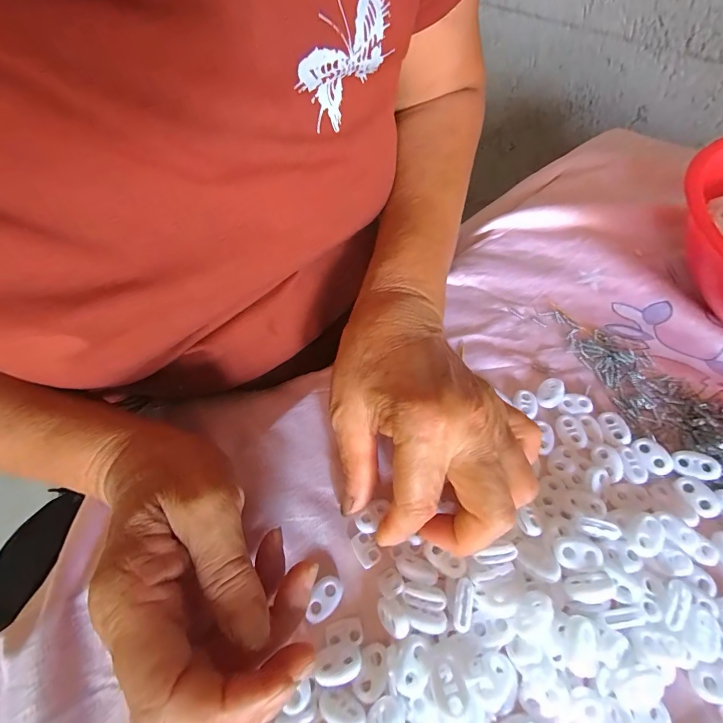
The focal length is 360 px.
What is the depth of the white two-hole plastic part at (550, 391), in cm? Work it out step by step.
Edges: (551, 378), (550, 408)
Actual size: about 2.1 cm
Apparent size = sqrt((551 - 550)^2 + (408 - 378)^2) = 30 px
Distance from the camera = focal length * actual size / apparent size = 360 * 2.1 / 30 = 25.2 cm
